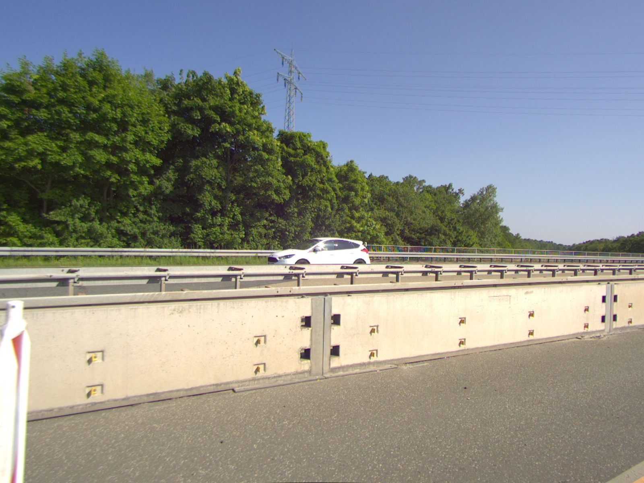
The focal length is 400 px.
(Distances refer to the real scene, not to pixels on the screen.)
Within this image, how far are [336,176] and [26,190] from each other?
20.0 m

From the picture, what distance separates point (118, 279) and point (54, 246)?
40.0 feet

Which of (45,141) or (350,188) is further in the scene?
(350,188)

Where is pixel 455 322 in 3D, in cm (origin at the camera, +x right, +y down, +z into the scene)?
(182, 107, 543)

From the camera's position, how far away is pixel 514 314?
604 centimetres

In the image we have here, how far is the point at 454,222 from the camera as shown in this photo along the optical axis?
5045 centimetres

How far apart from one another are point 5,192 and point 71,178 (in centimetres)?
295

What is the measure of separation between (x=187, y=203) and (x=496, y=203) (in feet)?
178

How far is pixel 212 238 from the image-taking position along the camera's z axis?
81.0 ft

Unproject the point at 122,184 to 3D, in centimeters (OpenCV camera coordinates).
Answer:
(-970, -268, 1918)

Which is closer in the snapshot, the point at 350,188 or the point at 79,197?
the point at 79,197

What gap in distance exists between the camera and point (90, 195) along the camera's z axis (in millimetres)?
19268

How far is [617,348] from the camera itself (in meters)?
5.94

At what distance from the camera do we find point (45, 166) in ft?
57.4

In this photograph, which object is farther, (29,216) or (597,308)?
(29,216)

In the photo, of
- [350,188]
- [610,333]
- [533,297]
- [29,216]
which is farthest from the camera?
[350,188]

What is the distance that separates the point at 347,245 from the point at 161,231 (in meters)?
10.9

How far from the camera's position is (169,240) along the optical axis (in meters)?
21.8

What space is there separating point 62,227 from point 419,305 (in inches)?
749

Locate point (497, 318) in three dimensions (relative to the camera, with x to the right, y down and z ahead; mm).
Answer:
(2585, 1099, 5868)

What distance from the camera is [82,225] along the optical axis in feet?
61.9

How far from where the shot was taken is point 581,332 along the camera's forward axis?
22.5 feet

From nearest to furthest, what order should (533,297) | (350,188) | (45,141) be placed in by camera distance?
(533,297)
(45,141)
(350,188)
